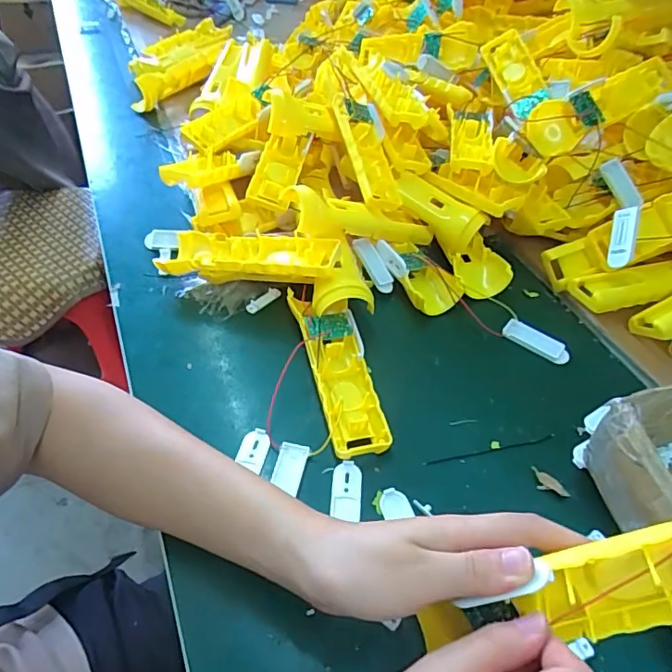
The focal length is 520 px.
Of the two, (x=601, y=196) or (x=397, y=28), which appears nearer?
(x=601, y=196)

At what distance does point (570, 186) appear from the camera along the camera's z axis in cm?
51.2

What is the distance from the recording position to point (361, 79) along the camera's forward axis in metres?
0.56

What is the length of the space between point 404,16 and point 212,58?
0.907ft

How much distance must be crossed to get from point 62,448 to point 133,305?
6.74 inches

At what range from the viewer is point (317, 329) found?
17.03 inches

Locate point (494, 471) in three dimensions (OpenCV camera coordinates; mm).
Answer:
(116, 99, 379)

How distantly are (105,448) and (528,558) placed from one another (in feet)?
0.83

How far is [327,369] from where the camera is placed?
41.7cm

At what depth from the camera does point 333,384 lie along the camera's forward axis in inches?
16.28

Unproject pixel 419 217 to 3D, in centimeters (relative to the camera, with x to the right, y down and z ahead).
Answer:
(8.6, -12.1, 53.1)

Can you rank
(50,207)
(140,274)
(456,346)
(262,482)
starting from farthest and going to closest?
(50,207) > (140,274) > (456,346) > (262,482)

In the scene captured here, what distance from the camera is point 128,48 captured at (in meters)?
0.86

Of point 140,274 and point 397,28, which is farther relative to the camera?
point 397,28

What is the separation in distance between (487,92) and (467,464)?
1.514 feet

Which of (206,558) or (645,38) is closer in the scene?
(206,558)

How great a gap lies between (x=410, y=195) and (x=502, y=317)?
0.16 m

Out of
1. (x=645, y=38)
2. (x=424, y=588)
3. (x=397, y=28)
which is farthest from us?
(x=397, y=28)

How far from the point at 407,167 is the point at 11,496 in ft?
3.45

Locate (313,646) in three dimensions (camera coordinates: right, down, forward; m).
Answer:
(-0.013, 0.180, 0.301)

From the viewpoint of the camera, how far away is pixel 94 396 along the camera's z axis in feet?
1.15

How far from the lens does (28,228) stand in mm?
1001

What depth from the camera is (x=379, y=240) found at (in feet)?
1.64
